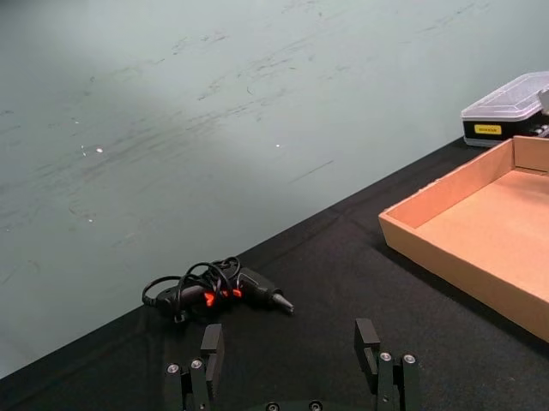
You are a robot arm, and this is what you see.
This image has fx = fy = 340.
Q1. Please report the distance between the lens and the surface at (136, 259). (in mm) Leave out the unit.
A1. 694

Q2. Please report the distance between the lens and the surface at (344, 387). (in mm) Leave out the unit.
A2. 239

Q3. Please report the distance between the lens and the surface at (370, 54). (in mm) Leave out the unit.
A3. 718

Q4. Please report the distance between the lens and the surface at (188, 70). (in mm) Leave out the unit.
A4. 620

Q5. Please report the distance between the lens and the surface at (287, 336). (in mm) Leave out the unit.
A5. 300

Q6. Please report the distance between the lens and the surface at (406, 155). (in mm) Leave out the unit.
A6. 829

